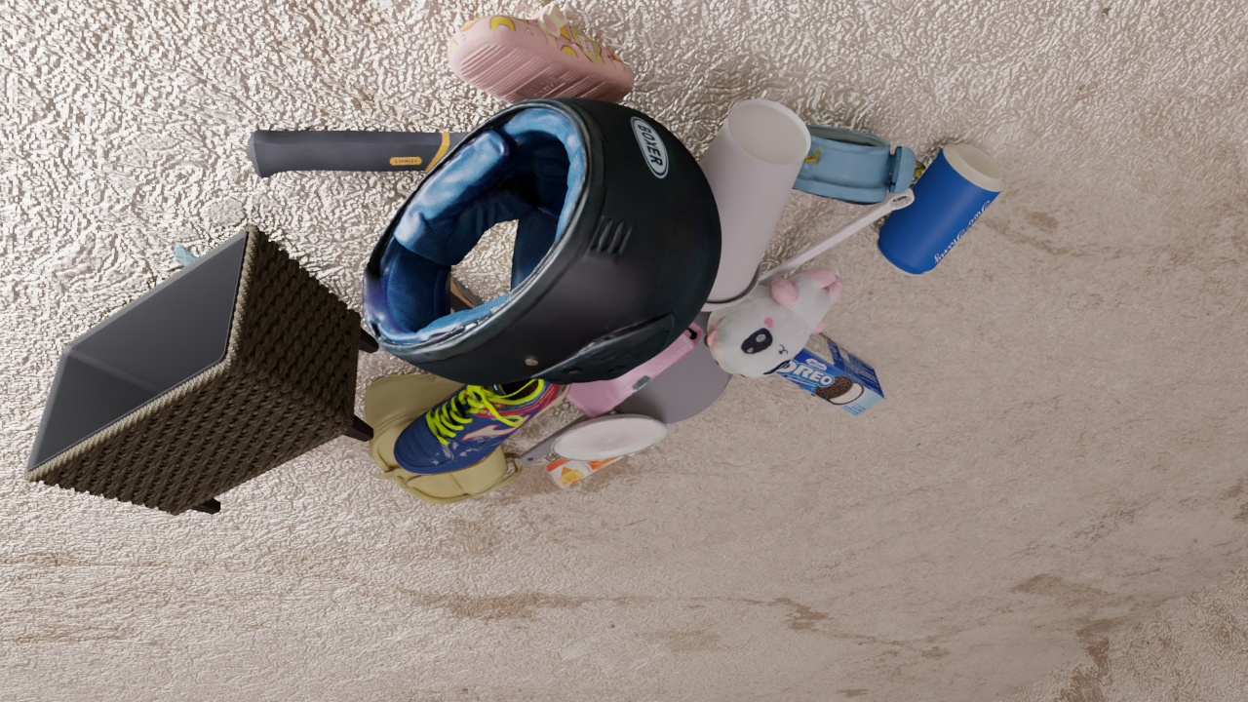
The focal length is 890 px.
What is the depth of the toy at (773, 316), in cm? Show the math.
Edges: (714, 358), (842, 282)
True span parallel to the image plane ≈ 18.1 cm
Apparent span = √((842 - 714)² + (358 - 282)²) = 149 px
Depth = focal length × true span / apparent span = 890 × 18.1 / 149 = 108.1 cm
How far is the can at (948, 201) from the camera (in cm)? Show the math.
Edges: (985, 153), (893, 265)
True span parallel to the image plane ≈ 16.7 cm
Apparent span = √((985 - 893)² + (265 - 153)²) = 145 px
Depth = focal length × true span / apparent span = 890 × 16.7 / 145 = 102.5 cm
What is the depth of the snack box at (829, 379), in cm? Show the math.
Edges: (798, 352), (882, 399)
True span parallel to the image plane ≈ 13.3 cm
Apparent span = √((882 - 798)² + (399 - 352)²) = 96 px
Depth = focal length × true span / apparent span = 890 × 13.3 / 96 = 123.3 cm
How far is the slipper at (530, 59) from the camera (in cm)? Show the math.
Edges: (451, 69), (631, 69)
True span parallel to the image plane ≈ 16.0 cm
Apparent span = 631 - 451 = 180 px
Depth = focal length × true span / apparent span = 890 × 16.0 / 180 = 79.1 cm
